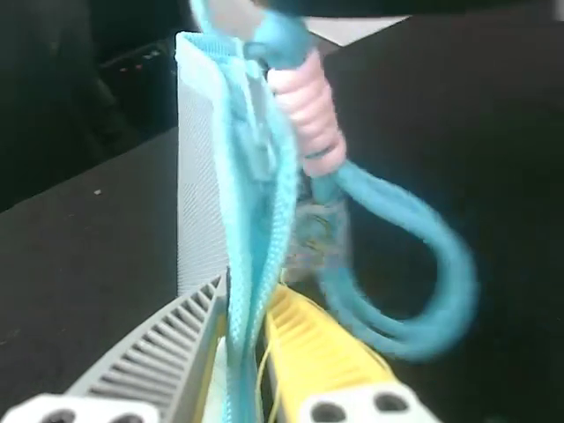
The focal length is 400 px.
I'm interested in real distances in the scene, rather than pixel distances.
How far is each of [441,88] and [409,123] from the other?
0.068m

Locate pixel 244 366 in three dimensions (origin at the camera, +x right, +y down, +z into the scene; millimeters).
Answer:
(-7, 43, 107)

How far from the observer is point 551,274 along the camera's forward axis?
10.95 inches

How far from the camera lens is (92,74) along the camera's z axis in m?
0.773

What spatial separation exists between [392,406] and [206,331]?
0.149ft

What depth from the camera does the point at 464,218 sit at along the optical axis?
0.325m

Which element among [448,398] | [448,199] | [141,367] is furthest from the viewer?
[448,199]

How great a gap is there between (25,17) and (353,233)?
63.6 cm

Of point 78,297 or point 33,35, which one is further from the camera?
point 33,35

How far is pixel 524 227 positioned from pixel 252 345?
28.2 cm

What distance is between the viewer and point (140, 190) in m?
0.433

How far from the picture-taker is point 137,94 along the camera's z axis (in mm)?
878

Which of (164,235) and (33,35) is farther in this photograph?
(33,35)

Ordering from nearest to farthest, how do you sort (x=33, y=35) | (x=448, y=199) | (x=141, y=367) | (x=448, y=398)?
(x=141, y=367) → (x=448, y=398) → (x=448, y=199) → (x=33, y=35)

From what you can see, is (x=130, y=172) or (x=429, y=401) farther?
(x=130, y=172)

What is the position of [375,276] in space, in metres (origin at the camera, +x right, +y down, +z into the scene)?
(0.079, 0.053, 0.307)

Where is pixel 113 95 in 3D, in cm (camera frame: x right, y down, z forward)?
(-32.7, -22.8, 82.7)

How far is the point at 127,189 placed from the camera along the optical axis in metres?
0.440

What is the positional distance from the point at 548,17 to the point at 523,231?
1.120 ft

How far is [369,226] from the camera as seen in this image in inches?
13.24

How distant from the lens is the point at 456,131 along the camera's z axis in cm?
39.2

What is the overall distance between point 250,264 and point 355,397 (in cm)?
4.7

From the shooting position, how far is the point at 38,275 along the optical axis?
386mm
